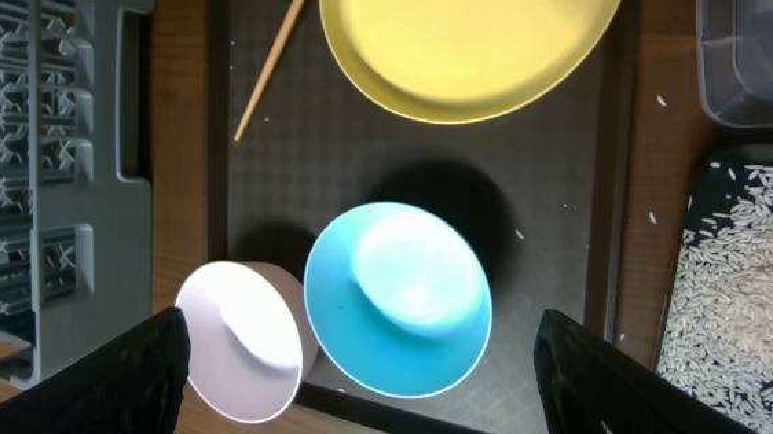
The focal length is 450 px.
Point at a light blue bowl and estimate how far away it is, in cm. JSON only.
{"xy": [398, 297], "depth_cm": 31.4}
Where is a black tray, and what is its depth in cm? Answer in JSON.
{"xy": [502, 173], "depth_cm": 28.1}
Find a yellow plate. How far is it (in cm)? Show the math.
Pixel: (465, 19)
Edges: (325, 31), (604, 31)
Size in the image = 604 − 325 = 279 px
Actual size ≈ 17.1 cm
Distance from the camera = focal length × actual size ÷ size in the image = 450 × 17.1 ÷ 279 = 27.6 cm
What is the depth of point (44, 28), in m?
0.326
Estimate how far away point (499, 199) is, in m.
0.283
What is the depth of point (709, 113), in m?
0.234
